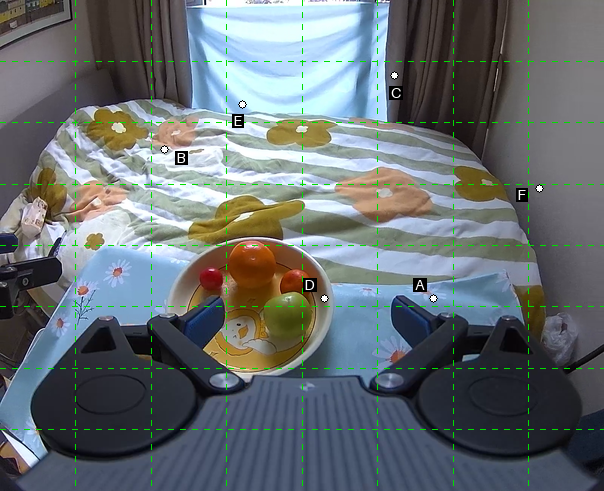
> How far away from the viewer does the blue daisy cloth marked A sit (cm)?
The camera is 35.1 centimetres from the blue daisy cloth marked A.
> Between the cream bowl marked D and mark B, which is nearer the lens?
Looks like the cream bowl marked D.
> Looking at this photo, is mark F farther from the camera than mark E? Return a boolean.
false
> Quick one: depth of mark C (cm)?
I'd estimate 116.2 centimetres.
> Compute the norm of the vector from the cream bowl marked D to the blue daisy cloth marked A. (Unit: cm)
Looks like 15.7 centimetres.
